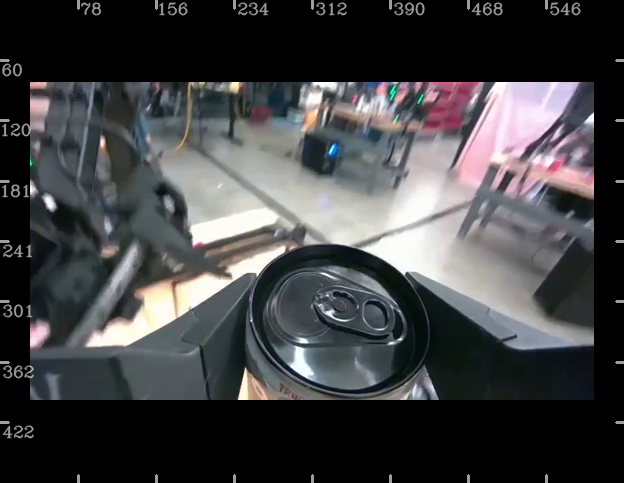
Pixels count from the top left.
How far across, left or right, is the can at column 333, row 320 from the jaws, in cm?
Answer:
Left 0.4 cm
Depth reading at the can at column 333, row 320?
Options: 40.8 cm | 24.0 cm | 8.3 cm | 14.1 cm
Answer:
8.3 cm
